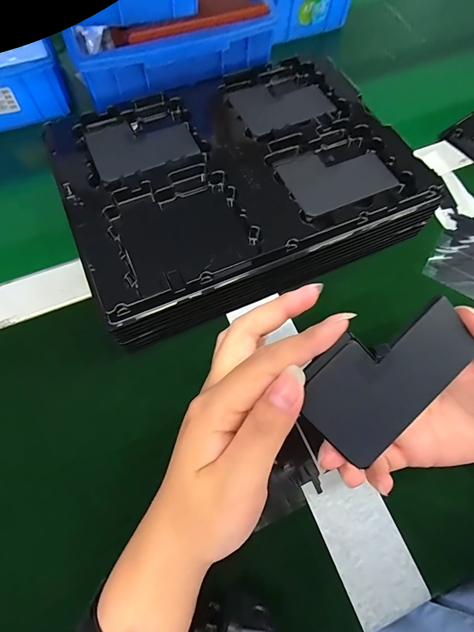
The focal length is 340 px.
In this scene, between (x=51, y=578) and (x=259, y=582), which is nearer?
(x=259, y=582)

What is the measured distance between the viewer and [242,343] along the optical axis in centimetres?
18.0

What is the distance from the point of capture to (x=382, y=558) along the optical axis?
0.230 metres

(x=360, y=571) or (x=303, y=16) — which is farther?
(x=303, y=16)

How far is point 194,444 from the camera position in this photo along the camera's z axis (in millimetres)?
153

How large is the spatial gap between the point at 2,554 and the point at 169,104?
448 mm

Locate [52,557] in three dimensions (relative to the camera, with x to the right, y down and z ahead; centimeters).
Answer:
(-19.4, 25.5, 35.5)

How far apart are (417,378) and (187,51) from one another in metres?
0.350

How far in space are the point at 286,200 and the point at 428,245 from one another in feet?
0.537

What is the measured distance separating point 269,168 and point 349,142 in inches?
3.69

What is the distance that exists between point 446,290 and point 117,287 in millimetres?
289

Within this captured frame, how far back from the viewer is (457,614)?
8.00 inches

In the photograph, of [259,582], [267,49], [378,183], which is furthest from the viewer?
[267,49]

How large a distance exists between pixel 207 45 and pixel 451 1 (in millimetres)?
532

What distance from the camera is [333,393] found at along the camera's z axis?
0.529 ft

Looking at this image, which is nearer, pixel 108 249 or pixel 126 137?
pixel 108 249

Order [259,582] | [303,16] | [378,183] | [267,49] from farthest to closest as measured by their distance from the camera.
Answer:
[303,16] > [267,49] > [378,183] > [259,582]

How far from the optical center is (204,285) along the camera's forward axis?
24.5cm

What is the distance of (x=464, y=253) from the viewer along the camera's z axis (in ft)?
1.057

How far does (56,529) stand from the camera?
375 mm

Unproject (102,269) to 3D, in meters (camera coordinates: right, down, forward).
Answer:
(-0.097, -0.033, 0.242)

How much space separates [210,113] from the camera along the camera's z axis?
308 millimetres

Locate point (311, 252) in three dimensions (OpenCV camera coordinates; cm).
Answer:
(6.2, -5.3, 27.8)
